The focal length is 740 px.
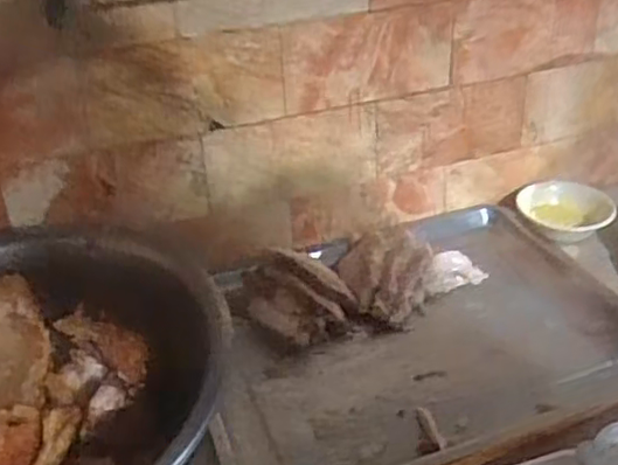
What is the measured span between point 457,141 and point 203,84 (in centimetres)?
32.9

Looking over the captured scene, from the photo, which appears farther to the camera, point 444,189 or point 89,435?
point 444,189

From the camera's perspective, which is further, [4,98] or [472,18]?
[472,18]

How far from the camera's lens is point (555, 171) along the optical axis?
973mm

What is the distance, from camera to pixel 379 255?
2.750 feet

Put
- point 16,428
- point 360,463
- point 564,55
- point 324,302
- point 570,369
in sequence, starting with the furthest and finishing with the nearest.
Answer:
1. point 564,55
2. point 324,302
3. point 570,369
4. point 360,463
5. point 16,428

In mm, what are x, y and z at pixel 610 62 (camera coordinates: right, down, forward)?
(374, -211, 897)

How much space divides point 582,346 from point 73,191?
0.534 meters

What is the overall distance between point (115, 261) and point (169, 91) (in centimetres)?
17.9

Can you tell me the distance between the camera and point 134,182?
2.560 feet

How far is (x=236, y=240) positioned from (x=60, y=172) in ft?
0.674

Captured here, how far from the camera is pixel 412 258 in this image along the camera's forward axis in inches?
32.97

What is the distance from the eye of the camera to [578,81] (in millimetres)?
902

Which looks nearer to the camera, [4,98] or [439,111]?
[4,98]

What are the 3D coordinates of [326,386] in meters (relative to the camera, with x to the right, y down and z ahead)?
(0.018, 0.150, 0.733)

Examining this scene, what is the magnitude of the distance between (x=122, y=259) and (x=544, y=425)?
0.431m

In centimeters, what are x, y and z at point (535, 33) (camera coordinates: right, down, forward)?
(26.7, -23.5, 85.3)

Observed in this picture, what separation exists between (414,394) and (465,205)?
0.332 m

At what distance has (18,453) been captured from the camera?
553mm

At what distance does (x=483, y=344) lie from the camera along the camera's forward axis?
76.2 centimetres

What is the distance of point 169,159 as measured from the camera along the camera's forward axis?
30.71 inches

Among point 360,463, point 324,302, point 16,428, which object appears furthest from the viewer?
point 324,302

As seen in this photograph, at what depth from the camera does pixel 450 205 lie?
94.8 centimetres
